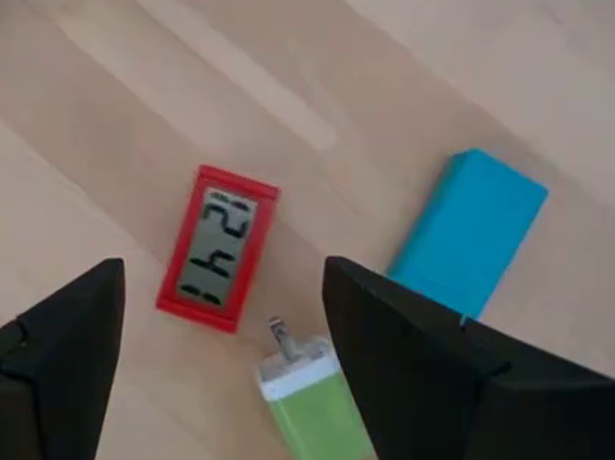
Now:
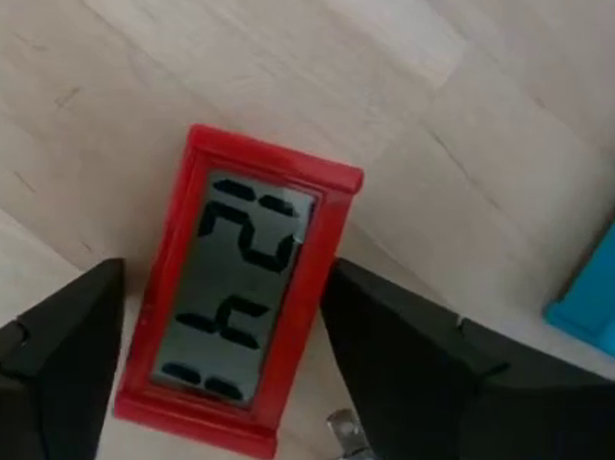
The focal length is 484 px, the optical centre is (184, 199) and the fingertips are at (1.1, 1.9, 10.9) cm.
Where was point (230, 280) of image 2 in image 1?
[216, 242]
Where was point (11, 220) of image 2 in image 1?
[101, 211]
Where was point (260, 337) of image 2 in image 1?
[230, 272]
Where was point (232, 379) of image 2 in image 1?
[216, 294]
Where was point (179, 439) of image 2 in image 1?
[188, 322]
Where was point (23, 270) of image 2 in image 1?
[104, 237]
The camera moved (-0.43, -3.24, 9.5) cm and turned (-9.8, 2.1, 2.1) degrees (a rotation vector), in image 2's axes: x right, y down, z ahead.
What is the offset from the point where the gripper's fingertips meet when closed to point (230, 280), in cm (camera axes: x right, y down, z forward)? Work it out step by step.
Same point in image 1: (216, 242)
Lens distortion: small
Without the rotation = (216, 242) rotated by (9.8, -2.1, -2.1) degrees = (198, 158)
Shift in y = 158 - 280 = -122 px
Pixels from centre = 158 - 199 = -41 px
Depth = (focal length * move down - pixels from centre * move ahead) / shift = (484 * (-3.24) - (-41) * 9.5) / (-122) = (-1568.16 - (-389.5)) / (-122) = -1178.66 / (-122) = 9.7 cm
Right of the camera = (x - centre x) * depth / focal length = (230 - 184) * 9.7 / 484 = 0.9 cm
Down from the camera = (y - centre y) * depth / focal length = (280 - 199) * 9.7 / 484 = 1.6 cm
From the fingertips = (right, down, depth) - fingertips = (0.9, 1.6, 9.7) - (1.1, 1.9, 10.9) = (-0.2, -0.3, -1.2) cm
Would the fingertips close on that exact spot? yes
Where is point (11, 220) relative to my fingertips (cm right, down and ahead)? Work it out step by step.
Same point in image 1: (101, 211)
Lens distortion: small
Without the rotation = (101, 211) rotated by (9.8, -2.1, -2.1) degrees = (81, 131)
Shift in y = 131 - 220 = -89 px
Pixels from centre = 131 - 199 = -68 px
Depth = (focal length * move down - pixels from centre * move ahead) / shift = (484 * (-3.24) - (-68) * 9.5) / (-89) = (-1568.16 - (-646)) / (-89) = -922.16 / (-89) = 10.4 cm
Right of the camera = (x - centre x) * depth / focal length = (11 - 184) * 10.4 / 484 = -3.7 cm
Down from the camera = (y - centre y) * depth / focal length = (220 - 199) * 10.4 / 484 = 0.5 cm
From the fingertips = (right, down, depth) - fingertips = (-3.7, 0.5, 10.4) - (1.1, 1.9, 10.9) = (-4.8, -1.4, -0.5) cm
Would the fingertips close on that exact spot? maybe
